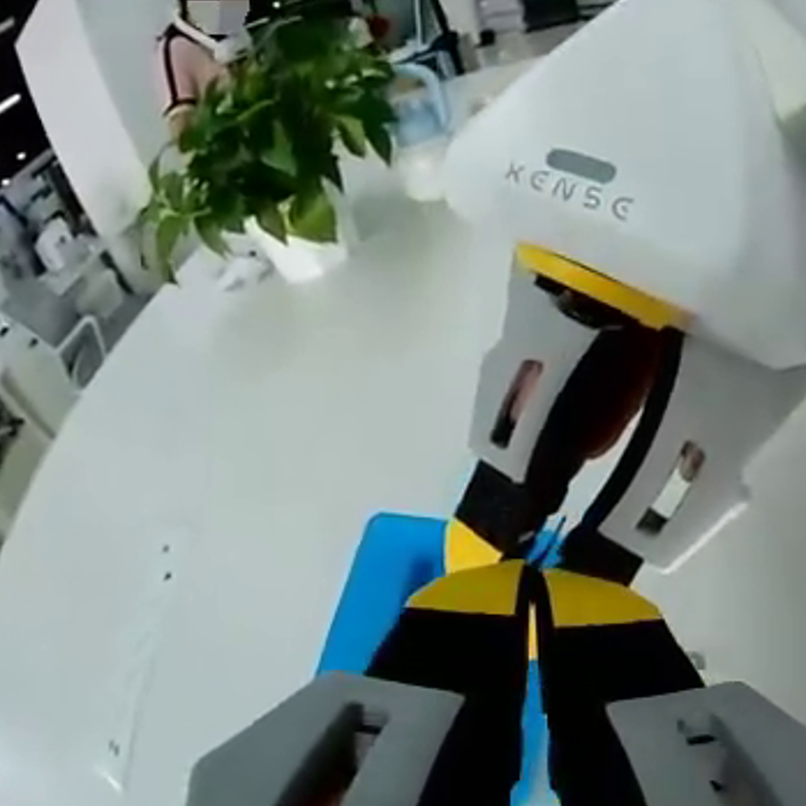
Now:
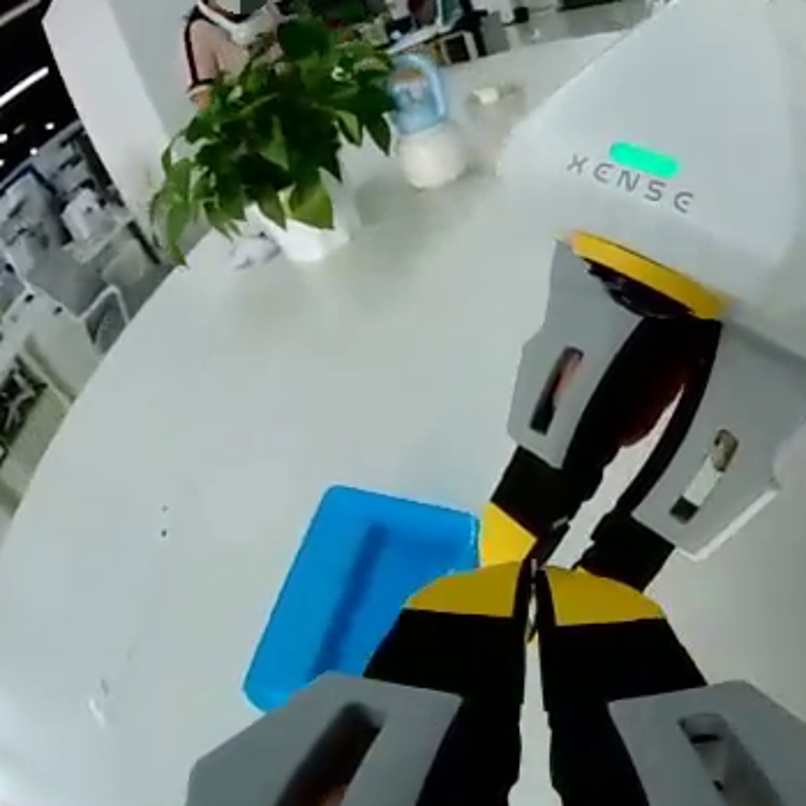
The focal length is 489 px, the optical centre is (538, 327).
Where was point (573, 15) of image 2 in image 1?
[538, 35]
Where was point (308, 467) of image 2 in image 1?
[333, 494]
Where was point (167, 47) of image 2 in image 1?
[140, 72]
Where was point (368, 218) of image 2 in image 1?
[366, 233]
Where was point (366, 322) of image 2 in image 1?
[379, 337]
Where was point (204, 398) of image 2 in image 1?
[202, 426]
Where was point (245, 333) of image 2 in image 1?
[243, 356]
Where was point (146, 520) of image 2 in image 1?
[147, 562]
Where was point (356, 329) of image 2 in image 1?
[370, 344]
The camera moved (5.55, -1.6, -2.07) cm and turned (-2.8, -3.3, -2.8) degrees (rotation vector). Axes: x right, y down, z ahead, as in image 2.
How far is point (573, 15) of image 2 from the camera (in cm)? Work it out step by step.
In image 1: (538, 35)
Lens distortion: too large to triangulate
Depth ≈ 442.3 cm
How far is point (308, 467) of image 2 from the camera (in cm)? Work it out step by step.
In image 1: (333, 494)
Lens distortion: too large to triangulate
Depth ≈ 39.4 cm
